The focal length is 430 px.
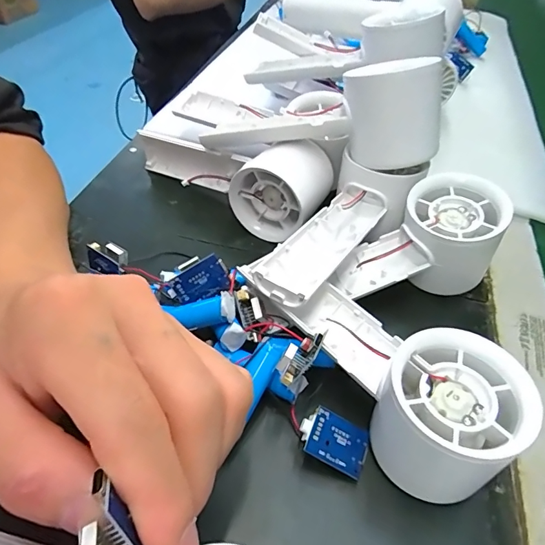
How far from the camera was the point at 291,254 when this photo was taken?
0.246m

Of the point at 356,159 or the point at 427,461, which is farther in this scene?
the point at 356,159

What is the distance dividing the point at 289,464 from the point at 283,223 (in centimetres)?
15.7

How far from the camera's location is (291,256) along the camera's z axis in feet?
0.807

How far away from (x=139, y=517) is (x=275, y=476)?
10.7 centimetres

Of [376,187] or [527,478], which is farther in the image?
[376,187]

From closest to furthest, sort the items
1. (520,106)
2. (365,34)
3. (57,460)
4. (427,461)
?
(57,460) → (427,461) → (365,34) → (520,106)

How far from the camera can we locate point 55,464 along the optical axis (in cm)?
11.1

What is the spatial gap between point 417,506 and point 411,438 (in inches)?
1.33

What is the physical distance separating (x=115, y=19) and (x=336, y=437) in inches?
93.16

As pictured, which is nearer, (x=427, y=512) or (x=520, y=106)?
(x=427, y=512)

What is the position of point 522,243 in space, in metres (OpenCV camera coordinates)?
(0.188, -0.022, 0.323)

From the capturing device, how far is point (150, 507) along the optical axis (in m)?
0.108

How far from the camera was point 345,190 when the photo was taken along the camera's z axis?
0.288 m

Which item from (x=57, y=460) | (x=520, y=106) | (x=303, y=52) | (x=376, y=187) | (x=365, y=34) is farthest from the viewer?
(x=520, y=106)

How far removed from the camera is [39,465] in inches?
4.30

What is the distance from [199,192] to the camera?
34.2 centimetres

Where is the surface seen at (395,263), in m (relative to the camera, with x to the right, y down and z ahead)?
(0.077, -0.006, 0.268)

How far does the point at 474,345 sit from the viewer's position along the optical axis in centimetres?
18.7

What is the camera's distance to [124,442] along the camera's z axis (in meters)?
0.109

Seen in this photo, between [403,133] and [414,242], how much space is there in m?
0.064

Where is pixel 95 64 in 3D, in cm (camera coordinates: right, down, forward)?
(-84.1, -98.9, 202.9)

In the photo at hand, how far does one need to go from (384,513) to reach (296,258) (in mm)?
133
